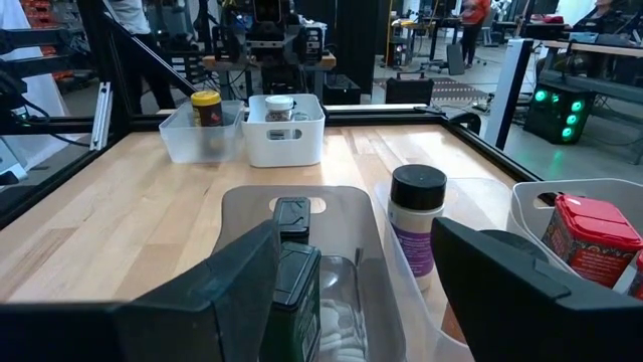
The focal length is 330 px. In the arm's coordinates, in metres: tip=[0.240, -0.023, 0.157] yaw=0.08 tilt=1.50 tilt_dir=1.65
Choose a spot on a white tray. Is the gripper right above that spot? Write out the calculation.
White tray: at (284, 128)
Going straight down, the gripper lands: below the image
Gap right in the image ≈ -0.066 m
Gap up in the image ≈ 0.416 m
Image right, in the arm's axes = (cos(yaw), sin(yaw)) = (cos(0.08), sin(0.08)) = (0.997, 0.080)
Image up, in the arm's axes = (-sin(yaw), cos(yaw)) = (-0.080, 0.997)
Move = gap right * image right + gap up * image up = -0.066 * (0.997, 0.080) + 0.416 * (-0.080, 0.997) = (-0.099, 0.409) m
New position = tip + move = (0.240, -0.023) + (-0.099, 0.409) = (0.141, 0.386) m
Length of the move = sqrt((-0.099)^2 + 0.409^2) = 0.421 m
Lined up (within 0.02 m)? 0.421 >= 0.02, so no
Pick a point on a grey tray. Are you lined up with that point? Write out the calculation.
Grey tray: at (345, 223)
Going straight down, the gripper lands: below the image
Gap right in the image ≈ 0.017 m
Gap up in the image ≈ 0.193 m
Image right, in the arm's axes = (cos(yaw), sin(yaw)) = (cos(0.08), sin(0.08)) = (0.997, 0.080)
Image up, in the arm's axes = (-sin(yaw), cos(yaw)) = (-0.080, 0.997)
Move = gap right * image right + gap up * image up = 0.017 * (0.997, 0.080) + 0.193 * (-0.080, 0.997) = (0.002, 0.194) m
New position = tip + move = (0.240, -0.023) + (0.002, 0.194) = (0.242, 0.171) m
Length of the move = sqrt(0.002^2 + 0.194^2) = 0.194 m
Lined up (within 0.02 m)? 0.194 >= 0.02, so no
